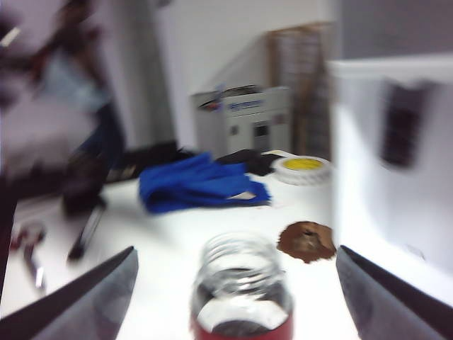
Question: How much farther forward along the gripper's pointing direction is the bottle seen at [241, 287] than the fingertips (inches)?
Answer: Approximately 2.1 inches

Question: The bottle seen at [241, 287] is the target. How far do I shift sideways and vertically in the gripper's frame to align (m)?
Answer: 0.013 metres to the right / 0.063 metres down

